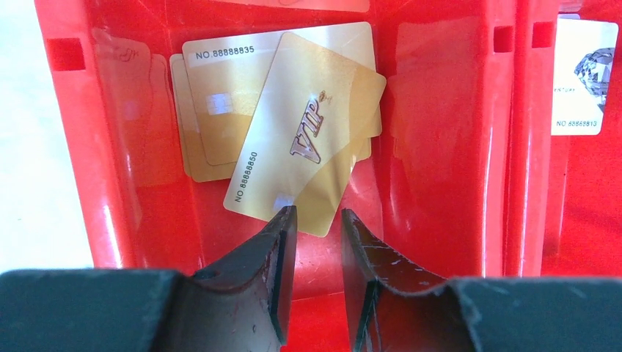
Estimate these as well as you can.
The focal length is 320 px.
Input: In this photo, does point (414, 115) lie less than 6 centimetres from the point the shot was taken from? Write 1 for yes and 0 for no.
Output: 0
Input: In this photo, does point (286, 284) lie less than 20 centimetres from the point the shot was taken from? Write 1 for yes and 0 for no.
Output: 1
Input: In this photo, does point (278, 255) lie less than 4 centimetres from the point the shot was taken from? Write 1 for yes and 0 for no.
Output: 0
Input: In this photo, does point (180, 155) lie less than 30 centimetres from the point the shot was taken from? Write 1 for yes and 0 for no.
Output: 1
